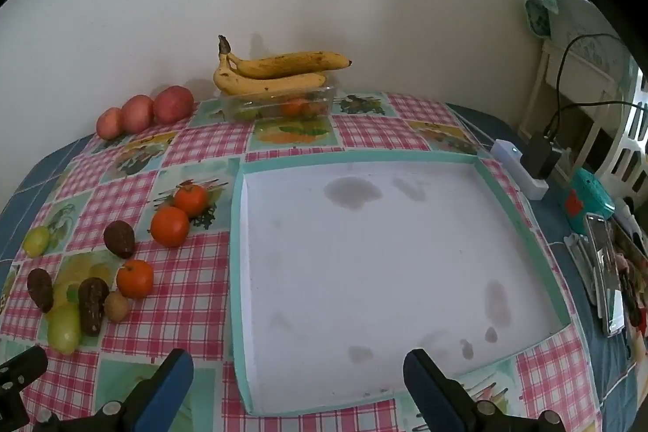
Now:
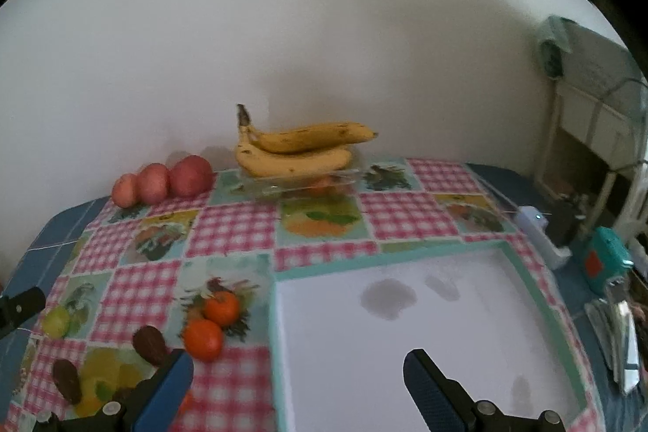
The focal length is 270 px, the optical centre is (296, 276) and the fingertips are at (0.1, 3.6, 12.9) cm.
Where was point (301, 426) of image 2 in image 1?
[258, 307]
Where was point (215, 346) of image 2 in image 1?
[179, 229]
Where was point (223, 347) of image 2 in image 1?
[187, 234]
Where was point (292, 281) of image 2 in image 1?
[258, 173]
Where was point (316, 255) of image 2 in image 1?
[284, 156]
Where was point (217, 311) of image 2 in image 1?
[185, 200]
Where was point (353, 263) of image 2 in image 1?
[318, 158]
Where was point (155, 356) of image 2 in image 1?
[124, 248]
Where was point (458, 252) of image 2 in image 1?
[427, 160]
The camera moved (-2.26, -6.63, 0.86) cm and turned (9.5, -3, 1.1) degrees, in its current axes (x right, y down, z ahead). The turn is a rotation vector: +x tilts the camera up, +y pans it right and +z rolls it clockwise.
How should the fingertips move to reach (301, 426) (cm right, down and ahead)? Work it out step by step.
Match in image 1: (258, 307)
Lens distortion: too large to triangulate
Depth ≈ 19.7 cm
Right of the camera ≈ 0.4 cm
Down from the camera ≈ 12.2 cm
From the fingertips = (right, down, depth) - fingertips = (0.4, 12.2, 19.7) - (0.1, 3.6, 12.9) = (0.3, 8.6, 6.8) cm
Between the fingers? no
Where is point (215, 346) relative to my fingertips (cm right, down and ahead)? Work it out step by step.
Match in image 1: (179, 229)
Lens distortion: too large to triangulate
Depth ≈ 23.3 cm
Right of the camera ≈ -7.4 cm
Down from the camera ≈ 6.3 cm
From the fingertips = (right, down, depth) - fingertips = (-7.4, 6.3, 23.3) - (0.1, 3.6, 12.9) = (-7.5, 2.7, 10.4) cm
Between the fingers? no
